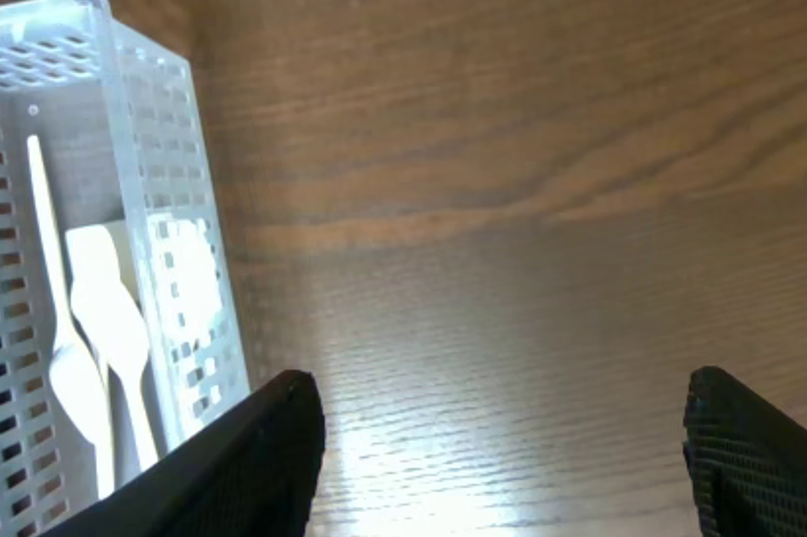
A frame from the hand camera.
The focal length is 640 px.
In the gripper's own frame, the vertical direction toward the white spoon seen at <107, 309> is down.
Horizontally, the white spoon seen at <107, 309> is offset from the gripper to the left.
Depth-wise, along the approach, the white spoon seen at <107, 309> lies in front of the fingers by 8 inches.
